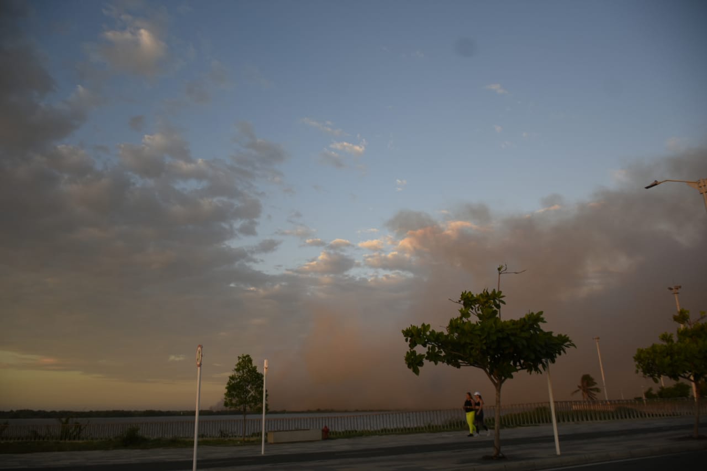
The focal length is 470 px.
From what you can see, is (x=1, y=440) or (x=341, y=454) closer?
(x=341, y=454)

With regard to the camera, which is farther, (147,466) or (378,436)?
(378,436)

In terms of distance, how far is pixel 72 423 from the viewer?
30.2 m

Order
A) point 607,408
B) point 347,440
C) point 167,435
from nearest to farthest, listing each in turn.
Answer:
point 347,440 < point 167,435 < point 607,408

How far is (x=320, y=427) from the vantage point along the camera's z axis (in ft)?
102

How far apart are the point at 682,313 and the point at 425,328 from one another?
1727 centimetres

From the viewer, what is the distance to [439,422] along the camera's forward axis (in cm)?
3309

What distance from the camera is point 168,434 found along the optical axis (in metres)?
32.2

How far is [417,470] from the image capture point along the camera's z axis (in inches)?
510

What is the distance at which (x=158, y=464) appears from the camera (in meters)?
17.1

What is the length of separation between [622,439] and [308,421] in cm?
1823

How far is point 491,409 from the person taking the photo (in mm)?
34594

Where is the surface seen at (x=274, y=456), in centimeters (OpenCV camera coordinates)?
(-317, 889, 1897)

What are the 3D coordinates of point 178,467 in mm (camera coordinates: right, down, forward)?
(-5878, 7800, 15852)

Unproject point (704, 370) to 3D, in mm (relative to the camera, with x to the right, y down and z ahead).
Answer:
(14856, 5704, 19953)

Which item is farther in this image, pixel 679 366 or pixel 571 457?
pixel 679 366

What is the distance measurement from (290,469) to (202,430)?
22.7 meters

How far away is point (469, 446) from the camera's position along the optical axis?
20.0 m

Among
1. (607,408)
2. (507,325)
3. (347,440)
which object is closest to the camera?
(507,325)

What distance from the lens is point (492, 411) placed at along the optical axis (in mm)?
35406

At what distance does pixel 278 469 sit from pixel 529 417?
2761 centimetres

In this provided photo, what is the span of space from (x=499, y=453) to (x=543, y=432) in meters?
14.8

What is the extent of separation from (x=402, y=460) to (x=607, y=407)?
29722 millimetres
